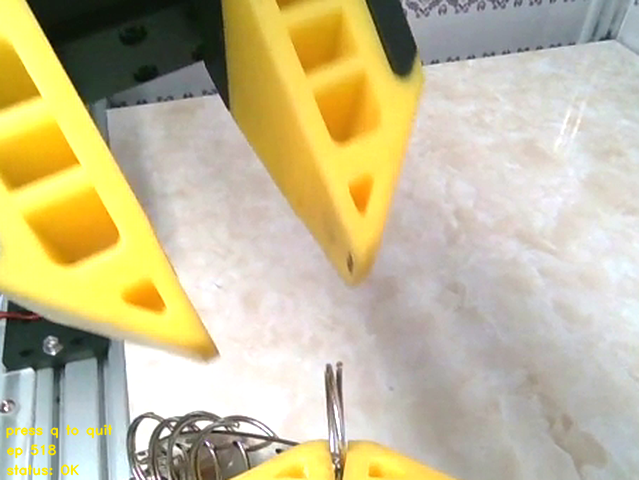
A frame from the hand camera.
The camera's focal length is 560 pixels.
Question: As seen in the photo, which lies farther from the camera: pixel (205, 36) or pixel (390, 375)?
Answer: pixel (390, 375)

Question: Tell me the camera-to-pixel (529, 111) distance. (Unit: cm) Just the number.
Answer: 65.3

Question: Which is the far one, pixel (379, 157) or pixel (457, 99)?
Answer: pixel (457, 99)

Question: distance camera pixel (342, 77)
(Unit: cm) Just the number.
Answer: 9.5

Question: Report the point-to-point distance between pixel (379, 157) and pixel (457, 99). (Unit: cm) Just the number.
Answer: 61.5

